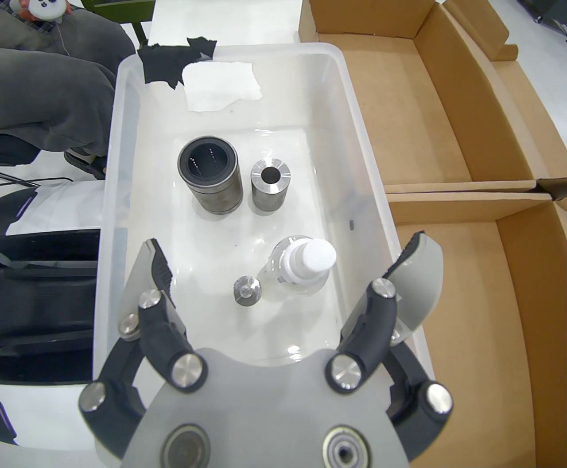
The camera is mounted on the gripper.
Q: How do point (91, 26) and the small steel pin at (246, 290) compare, which is closer to the camera?
A: I'd say the small steel pin at (246, 290).
Q: Give the range difference of point (487, 262) relative to the dark bearing at (211, 179). Use m. Round it.
A: That's about 0.07 m.
Q: What's the range from the camera to the smaller bushing at (269, 184), in m? Round it.
A: It's about 0.20 m away.
Q: So how far away from us is point (146, 281) in this picture, in m? Round it.
A: About 0.09 m from the camera.
Q: depth of point (323, 180)
Use m. Round it.
A: Around 0.25 m.
Q: Depth of point (324, 146) from the viewer, in m? Round it.
A: About 0.24 m from the camera.
